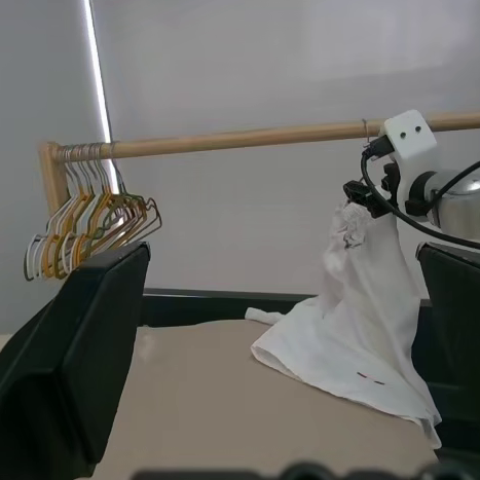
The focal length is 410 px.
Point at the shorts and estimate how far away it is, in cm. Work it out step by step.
Pixel: (360, 306)
Endpoints: (335, 395), (403, 257)
Size in pixels = √((403 − 335)² + (395 − 257)²) = 154 px
True size ≈ 19.0 cm
Depth = focal length × true size ÷ size in pixels = 410 × 19.0 ÷ 154 = 50.6 cm
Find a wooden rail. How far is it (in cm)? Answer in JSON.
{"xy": [265, 138], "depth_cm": 68.1}
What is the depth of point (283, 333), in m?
0.610
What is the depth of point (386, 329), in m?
0.508
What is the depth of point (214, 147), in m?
0.687
